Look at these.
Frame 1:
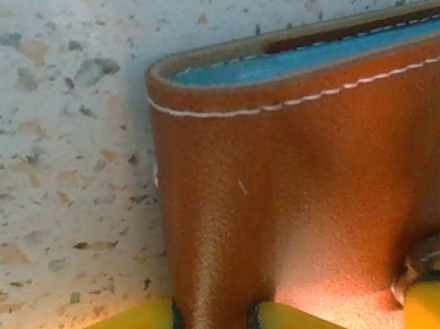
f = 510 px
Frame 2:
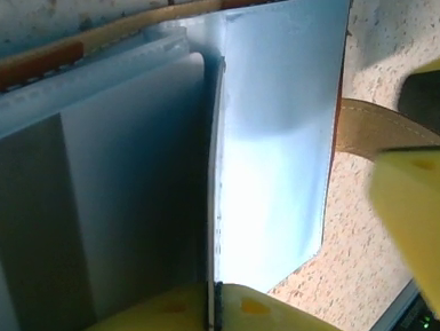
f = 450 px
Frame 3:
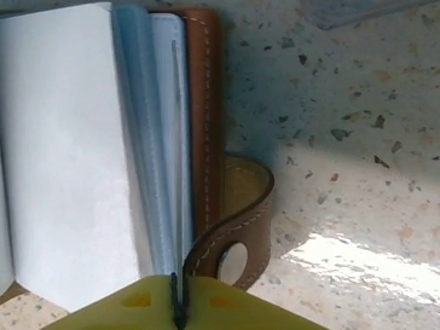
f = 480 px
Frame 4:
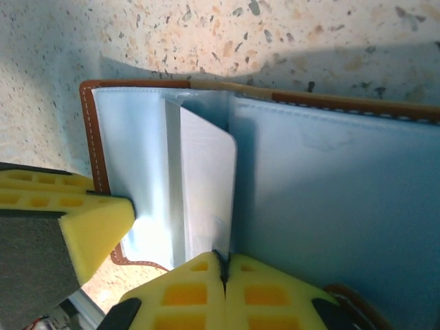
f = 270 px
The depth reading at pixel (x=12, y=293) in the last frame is 4 inches.
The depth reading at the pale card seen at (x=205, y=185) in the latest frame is 4 inches.
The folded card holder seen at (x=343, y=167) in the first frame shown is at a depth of 3 inches.
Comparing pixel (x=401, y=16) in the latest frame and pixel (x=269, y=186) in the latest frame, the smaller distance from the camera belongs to pixel (x=401, y=16) in the latest frame.
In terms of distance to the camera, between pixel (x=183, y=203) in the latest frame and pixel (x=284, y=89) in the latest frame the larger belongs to pixel (x=183, y=203) in the latest frame.
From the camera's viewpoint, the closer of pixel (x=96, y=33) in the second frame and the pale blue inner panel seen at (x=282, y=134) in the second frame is pixel (x=96, y=33) in the second frame.
